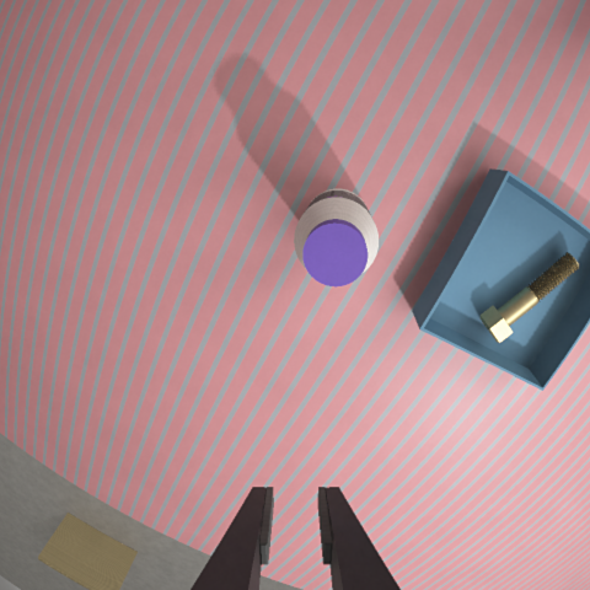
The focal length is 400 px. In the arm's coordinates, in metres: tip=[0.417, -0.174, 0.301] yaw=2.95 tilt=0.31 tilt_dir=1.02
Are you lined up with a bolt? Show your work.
Bolt: at (527, 298)
Going straight down, the gripper lands at: (328, 267)
Gap right in the picture ≈ 0.147 m
Gap up in the picture ≈ -0.009 m
Picture right, in the arm's axes = (cos(yaw), sin(yaw)) = (cos(2.95), sin(2.95)) = (-0.982, 0.190)
Picture up, in the arm's axes = (-sin(yaw), cos(yaw)) = (-0.190, -0.982)
Move = gap right × picture right + gap up × picture up = 0.147 × (-0.982, 0.190) + (-0.009) × (-0.190, -0.982) = (-0.143, 0.037) m
Goal = tip + move = (0.417, -0.174) + (-0.143, 0.037) = (0.274, -0.137) m
Length of the move = √((-0.143)² + 0.037²) = 0.148 m
Lined up (within 0.02 m)? 0.148 ≥ 0.02, so no
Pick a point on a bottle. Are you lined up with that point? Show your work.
Bottle: at (336, 239)
Going straight down, the gripper lands at: (328, 267)
Gap right in the picture ≈ 0.006 m
Gap up in the picture ≈ 0.042 m
Picture right, in the arm's axes = (cos(yaw), sin(yaw)) = (cos(2.95), sin(2.95)) = (-0.982, 0.190)
Picture up, in the arm's axes = (-sin(yaw), cos(yaw)) = (-0.190, -0.982)
Move = gap right × picture right + gap up × picture up = 0.006 × (-0.982, 0.190) + 0.042 × (-0.190, -0.982) = (-0.014, -0.040) m
Goal = tip + move = (0.417, -0.174) + (-0.014, -0.040) = (0.403, -0.214) m
Length of the move = √((-0.014)² + (-0.040)²) = 0.042 m
Lined up (within 0.02 m)? 0.042 ≥ 0.02, so no
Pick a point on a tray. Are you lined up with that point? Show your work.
Tray: at (509, 269)
Going straight down, the gripper lands at: (328, 267)
Gap right in the picture ≈ 0.138 m
Gap up in the picture ≈ 0.005 m
Picture right, in the arm's axes = (cos(yaw), sin(yaw)) = (cos(2.95), sin(2.95)) = (-0.982, 0.190)
Picture up, in the arm's axes = (-sin(yaw), cos(yaw)) = (-0.190, -0.982)
Move = gap right × picture right + gap up × picture up = 0.138 × (-0.982, 0.190) + 0.005 × (-0.190, -0.982) = (-0.136, 0.021) m
Goal = tip + move = (0.417, -0.174) + (-0.136, 0.021) = (0.281, -0.153) m
Length of the move = √((-0.136)² + 0.021²) = 0.138 m
Lined up (within 0.02 m)? 0.138 ≥ 0.02, so no
